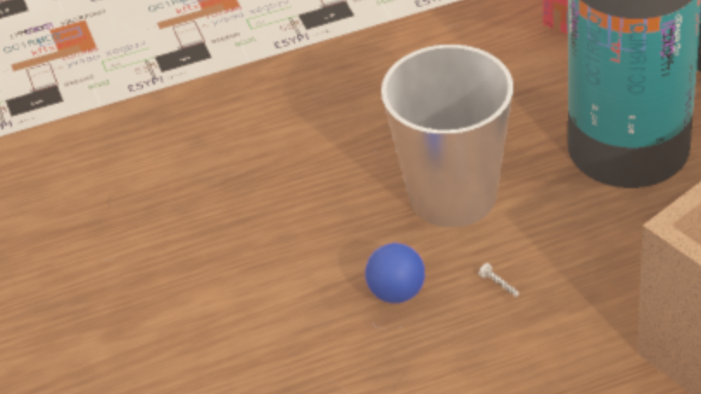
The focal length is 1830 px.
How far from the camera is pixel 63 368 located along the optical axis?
120.6 cm

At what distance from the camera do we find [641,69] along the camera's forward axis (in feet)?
3.939

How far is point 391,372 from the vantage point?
118.3 centimetres

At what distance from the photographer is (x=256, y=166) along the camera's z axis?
132.4 centimetres

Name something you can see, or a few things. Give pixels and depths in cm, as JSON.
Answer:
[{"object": "ball", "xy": [394, 273], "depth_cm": 119.5}, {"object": "cup", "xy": [449, 159], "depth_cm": 120.7}]

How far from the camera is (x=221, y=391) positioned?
1183 millimetres

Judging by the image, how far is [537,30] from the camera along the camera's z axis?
140.6 cm

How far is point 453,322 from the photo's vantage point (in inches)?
47.55
